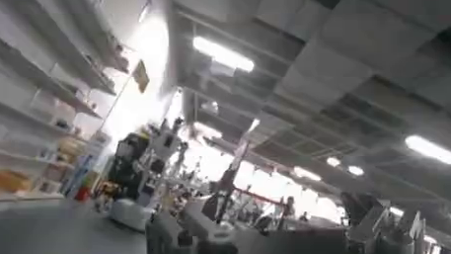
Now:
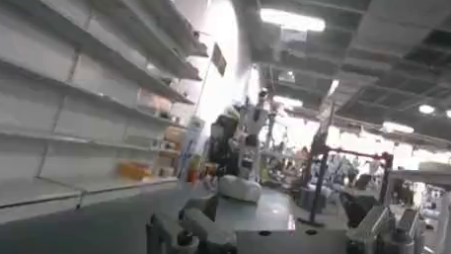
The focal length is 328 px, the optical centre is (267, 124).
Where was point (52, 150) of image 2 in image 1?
out of view
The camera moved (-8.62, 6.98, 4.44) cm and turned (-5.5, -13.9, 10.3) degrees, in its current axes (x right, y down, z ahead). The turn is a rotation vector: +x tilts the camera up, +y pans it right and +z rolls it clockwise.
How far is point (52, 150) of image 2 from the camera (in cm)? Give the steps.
Match in image 1: out of view, so can't triangulate
Estimated depth ≈ 229.6 cm
